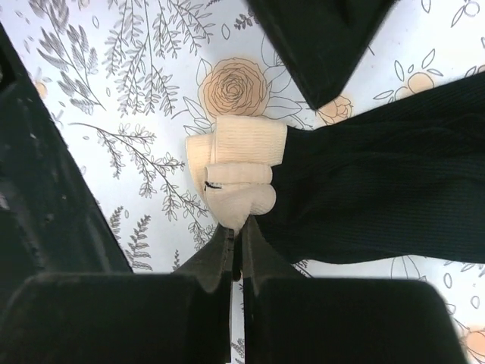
Operator: Not the length, the width: how wide is the tan-beige fabric at (231, 159) in centimetres? Reply in plain English.
Robot: Width-wise, the tan-beige fabric at (231, 159) comes in at 4.3cm.
Operator: depth from camera for the black fabric at (381, 183)
[centimetres] Reply in plain English.
Robot: The estimated depth of the black fabric at (381, 183) from the camera is 14.1cm.
Operator: Between the black fabric at (381, 183) and the tan-beige fabric at (231, 159), how far is it in centimetres? Reply in plain English.
Robot: Measured point to point, the tan-beige fabric at (231, 159) and the black fabric at (381, 183) are 7.3cm apart.
Operator: camera to the tan-beige fabric at (231, 159) distance pls
[centimetres] Reply in plain English.
Robot: The camera sees the tan-beige fabric at (231, 159) at a depth of 15.1cm.
